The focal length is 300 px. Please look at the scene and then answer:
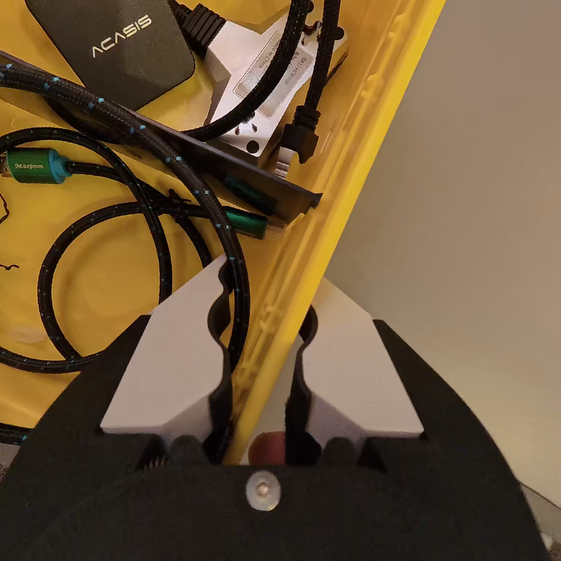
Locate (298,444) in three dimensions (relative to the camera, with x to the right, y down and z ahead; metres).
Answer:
(0.009, 0.093, 0.167)

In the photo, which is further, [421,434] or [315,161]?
[315,161]

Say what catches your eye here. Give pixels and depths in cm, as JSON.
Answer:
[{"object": "bin", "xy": [367, 126], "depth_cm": 10.1}, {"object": "silver switch", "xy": [227, 47], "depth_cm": 16.1}, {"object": "black switch box", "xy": [108, 19], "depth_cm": 14.8}]

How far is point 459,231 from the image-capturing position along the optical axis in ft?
0.64

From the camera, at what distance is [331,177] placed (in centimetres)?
11.3

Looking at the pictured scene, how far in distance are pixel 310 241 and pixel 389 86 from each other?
0.06 metres

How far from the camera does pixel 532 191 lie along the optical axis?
0.20 meters

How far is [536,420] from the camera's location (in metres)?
0.20

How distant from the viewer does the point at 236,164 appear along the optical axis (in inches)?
4.39

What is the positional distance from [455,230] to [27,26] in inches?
10.97

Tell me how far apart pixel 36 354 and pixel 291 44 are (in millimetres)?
216

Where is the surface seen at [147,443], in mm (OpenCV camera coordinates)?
(-27, 33, 58)

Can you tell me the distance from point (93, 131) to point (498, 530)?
0.640 feet

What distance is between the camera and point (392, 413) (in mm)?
67

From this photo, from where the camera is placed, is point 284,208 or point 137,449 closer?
point 137,449

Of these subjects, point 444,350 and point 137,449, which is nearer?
point 137,449

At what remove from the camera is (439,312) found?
0.19 metres

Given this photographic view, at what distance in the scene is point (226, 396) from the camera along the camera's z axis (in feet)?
0.24
